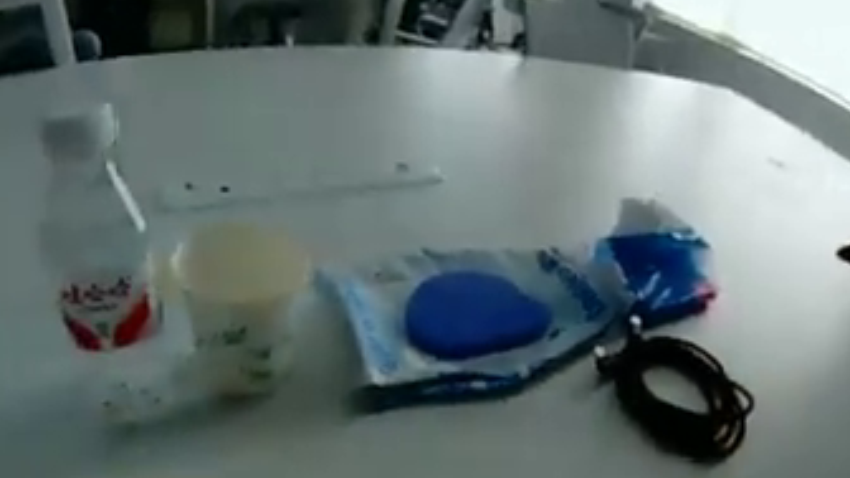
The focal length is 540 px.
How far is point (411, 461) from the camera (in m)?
0.285
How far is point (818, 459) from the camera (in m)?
0.291
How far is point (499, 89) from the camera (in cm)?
81.5
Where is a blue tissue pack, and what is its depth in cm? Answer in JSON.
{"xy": [646, 269], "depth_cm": 42.7}
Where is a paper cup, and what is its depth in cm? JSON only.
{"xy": [241, 274], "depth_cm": 28.1}
